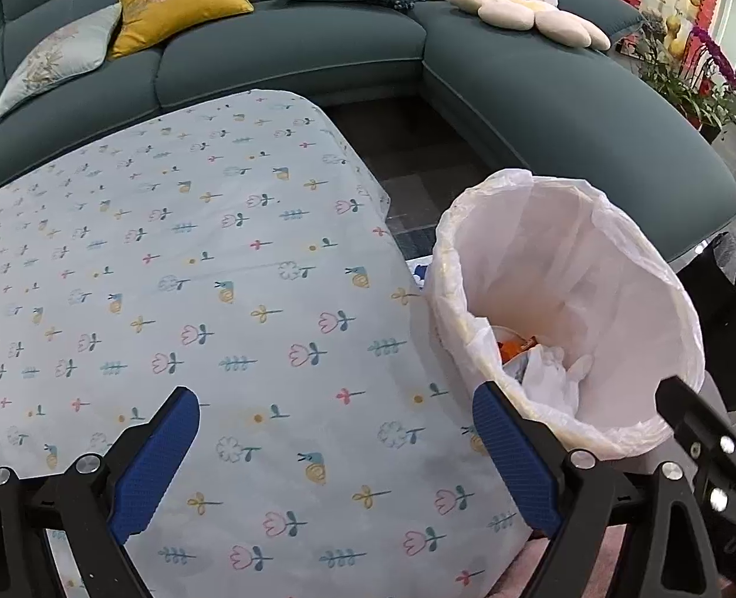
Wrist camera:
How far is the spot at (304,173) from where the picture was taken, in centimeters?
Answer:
32.0
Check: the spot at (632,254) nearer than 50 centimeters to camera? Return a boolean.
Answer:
True
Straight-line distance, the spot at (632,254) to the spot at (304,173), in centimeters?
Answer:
32.8
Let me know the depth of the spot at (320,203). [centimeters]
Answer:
29.9
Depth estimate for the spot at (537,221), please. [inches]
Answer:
13.2
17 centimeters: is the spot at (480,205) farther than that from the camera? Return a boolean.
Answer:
True
